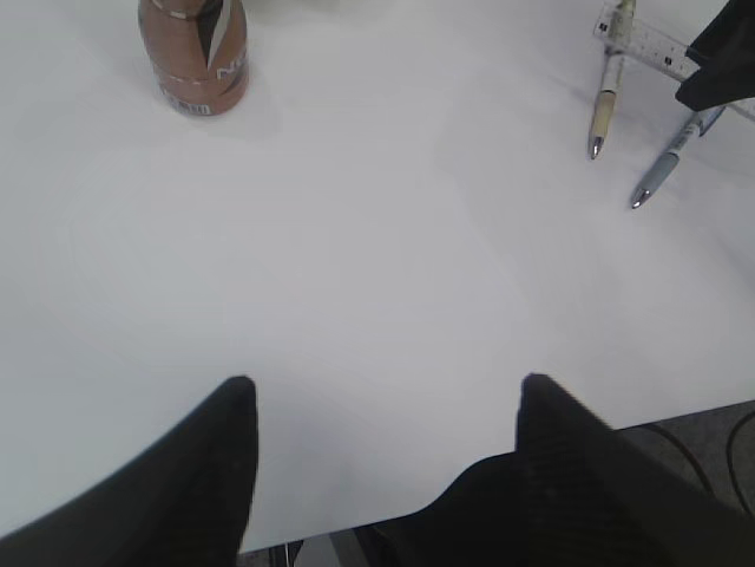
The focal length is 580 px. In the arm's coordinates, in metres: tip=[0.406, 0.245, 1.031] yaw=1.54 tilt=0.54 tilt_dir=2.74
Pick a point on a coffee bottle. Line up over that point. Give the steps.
Coffee bottle: at (195, 38)
Where the gripper would land: (296, 364)
Gap right in the picture ≈ -0.061 m
Gap up in the picture ≈ 0.168 m
Picture right, in the arm's axes = (cos(yaw), sin(yaw)) = (cos(1.54), sin(1.54)) = (0.031, 1.000)
Picture up, in the arm's axes = (-sin(yaw), cos(yaw)) = (-1.000, 0.031)
Move = gap right × picture right + gap up × picture up = -0.061 × (0.031, 1.000) + 0.168 × (-1.000, 0.031) = (-0.170, -0.056) m
Target = tip + move = (0.406, 0.245) + (-0.170, -0.056) = (0.236, 0.189) m
Length of the move = √((-0.170)² + (-0.056)²) = 0.179 m
Lined up before moving (within 0.02 m)? 0.179 ≥ 0.02, so no
